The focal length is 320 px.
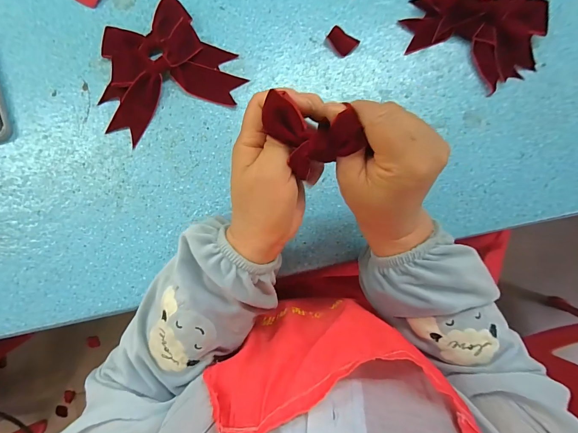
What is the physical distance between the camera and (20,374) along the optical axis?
912mm

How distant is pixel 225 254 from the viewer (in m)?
0.254

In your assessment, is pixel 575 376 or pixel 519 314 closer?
pixel 575 376

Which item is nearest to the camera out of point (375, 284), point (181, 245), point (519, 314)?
point (181, 245)

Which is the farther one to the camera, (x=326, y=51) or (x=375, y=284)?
(x=326, y=51)

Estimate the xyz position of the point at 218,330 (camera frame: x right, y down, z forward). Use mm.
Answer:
(-59, 94, 267)

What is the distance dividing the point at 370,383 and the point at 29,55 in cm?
50.1

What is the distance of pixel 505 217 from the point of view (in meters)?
0.370

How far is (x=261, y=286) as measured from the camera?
273 millimetres

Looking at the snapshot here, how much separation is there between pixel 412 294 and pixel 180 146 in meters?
0.282

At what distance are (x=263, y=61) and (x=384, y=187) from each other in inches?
9.39

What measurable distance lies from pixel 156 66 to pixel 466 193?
37.1cm

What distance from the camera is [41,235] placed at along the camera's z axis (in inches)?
13.76

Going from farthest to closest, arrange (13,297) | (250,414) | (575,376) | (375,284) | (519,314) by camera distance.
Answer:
(519,314) > (575,376) > (13,297) > (375,284) > (250,414)

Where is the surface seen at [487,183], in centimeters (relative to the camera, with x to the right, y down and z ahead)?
(21.4, -3.7, 37.3)

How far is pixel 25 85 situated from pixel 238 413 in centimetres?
42.4

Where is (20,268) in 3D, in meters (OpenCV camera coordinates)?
(-0.308, 0.059, 0.345)

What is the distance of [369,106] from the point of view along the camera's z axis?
0.214 metres

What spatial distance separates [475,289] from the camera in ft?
0.932

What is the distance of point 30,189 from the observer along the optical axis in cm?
35.1

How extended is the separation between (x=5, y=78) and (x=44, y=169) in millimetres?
123

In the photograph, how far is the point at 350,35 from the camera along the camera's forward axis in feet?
1.224

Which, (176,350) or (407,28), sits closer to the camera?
(176,350)
